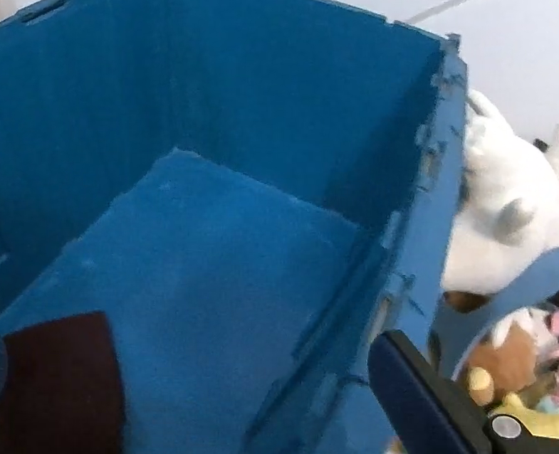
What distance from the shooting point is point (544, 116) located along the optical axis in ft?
1.923

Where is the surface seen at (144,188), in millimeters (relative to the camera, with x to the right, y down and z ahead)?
(-192, -55, 607)

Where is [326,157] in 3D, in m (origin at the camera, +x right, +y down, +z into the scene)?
(0.065, -0.092, 0.586)

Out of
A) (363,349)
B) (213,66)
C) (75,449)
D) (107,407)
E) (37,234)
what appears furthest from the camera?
(213,66)

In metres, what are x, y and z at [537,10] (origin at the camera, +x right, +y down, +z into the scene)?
(0.391, -0.293, 0.497)

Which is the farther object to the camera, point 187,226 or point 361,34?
point 187,226

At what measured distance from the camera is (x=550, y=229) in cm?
36.6

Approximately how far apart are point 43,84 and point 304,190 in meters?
0.381

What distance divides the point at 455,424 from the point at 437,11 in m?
0.651

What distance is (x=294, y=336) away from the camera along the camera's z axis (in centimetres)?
49.4

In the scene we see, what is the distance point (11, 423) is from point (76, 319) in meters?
0.139

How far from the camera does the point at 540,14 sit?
0.499m

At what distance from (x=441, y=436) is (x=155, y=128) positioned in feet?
1.964

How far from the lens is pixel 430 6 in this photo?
22.81 inches

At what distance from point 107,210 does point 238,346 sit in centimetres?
26.2

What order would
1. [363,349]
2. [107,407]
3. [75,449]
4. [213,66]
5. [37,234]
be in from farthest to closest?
[213,66] > [37,234] > [107,407] > [75,449] > [363,349]

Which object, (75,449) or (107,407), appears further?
(107,407)

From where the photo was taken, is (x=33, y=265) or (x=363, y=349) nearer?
(x=363, y=349)

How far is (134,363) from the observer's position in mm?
435

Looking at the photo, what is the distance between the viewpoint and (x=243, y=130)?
1.998 ft

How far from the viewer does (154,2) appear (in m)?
0.495

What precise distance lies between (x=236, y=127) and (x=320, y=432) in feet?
1.723

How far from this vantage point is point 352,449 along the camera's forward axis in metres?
0.134
